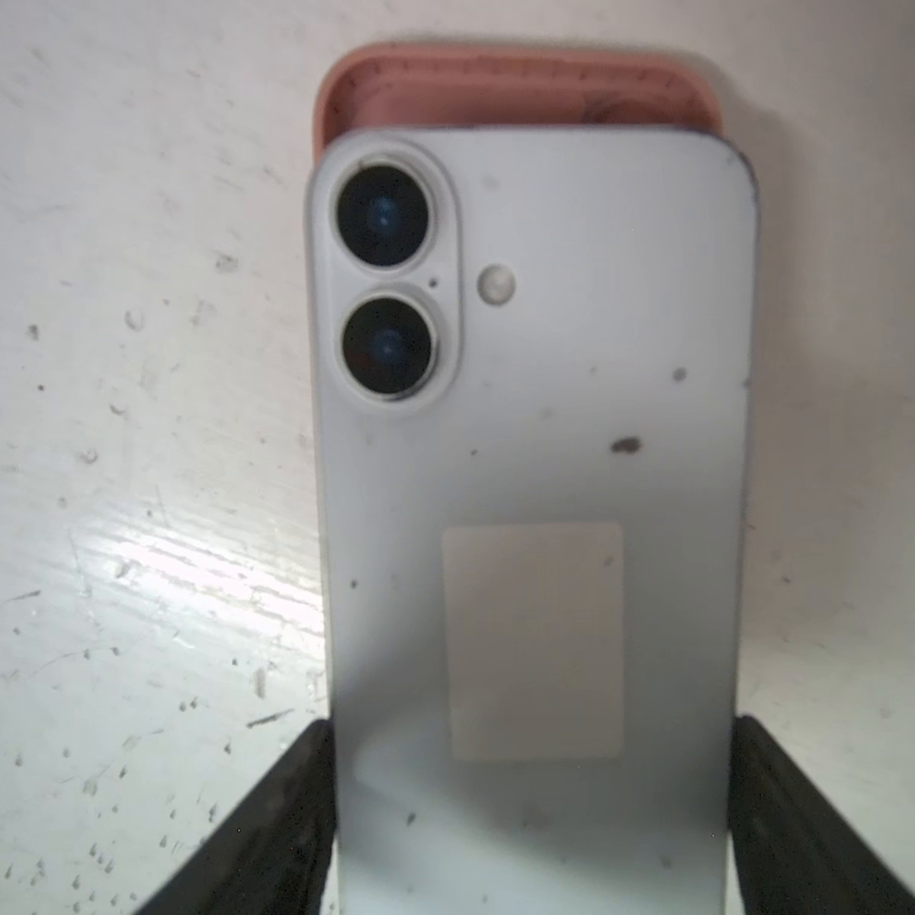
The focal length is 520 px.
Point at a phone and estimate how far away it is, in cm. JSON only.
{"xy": [534, 264], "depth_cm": 7.9}
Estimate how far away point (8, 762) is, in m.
0.12
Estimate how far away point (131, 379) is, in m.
0.10
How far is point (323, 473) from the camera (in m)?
0.08
